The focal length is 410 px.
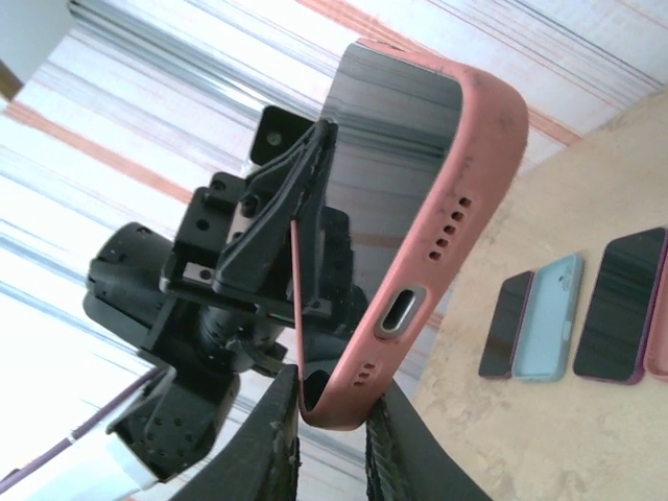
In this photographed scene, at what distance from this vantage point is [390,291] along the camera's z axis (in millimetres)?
71

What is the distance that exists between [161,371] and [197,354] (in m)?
0.050

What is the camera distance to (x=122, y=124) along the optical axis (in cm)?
81.8

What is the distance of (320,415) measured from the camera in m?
0.083

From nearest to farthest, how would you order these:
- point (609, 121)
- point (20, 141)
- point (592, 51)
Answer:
point (592, 51) < point (609, 121) < point (20, 141)

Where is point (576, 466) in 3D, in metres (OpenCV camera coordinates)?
(0.209, 0.186, 0.347)

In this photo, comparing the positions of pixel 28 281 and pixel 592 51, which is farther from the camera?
pixel 28 281

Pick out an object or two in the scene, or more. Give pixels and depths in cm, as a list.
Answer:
- light blue case (548, 318): 46.7 cm
- dark phone (506, 324): 53.8 cm
- charging port (399, 311): 7.4 cm
- purple-edged phone (618, 303): 37.7 cm
- pink phone case (475, 157): 6.0 cm

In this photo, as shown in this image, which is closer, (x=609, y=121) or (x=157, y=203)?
(x=609, y=121)

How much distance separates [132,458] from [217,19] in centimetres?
70.5

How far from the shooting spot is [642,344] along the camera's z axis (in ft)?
1.097

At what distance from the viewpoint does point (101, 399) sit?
706 millimetres

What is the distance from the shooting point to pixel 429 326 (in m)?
0.827

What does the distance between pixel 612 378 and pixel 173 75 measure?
0.898 meters

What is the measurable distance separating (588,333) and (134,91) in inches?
34.85

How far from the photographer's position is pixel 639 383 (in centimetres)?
32.9

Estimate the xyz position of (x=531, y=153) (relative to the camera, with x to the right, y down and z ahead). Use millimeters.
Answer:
(333, -157, 681)

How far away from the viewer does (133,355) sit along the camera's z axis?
2.397 ft
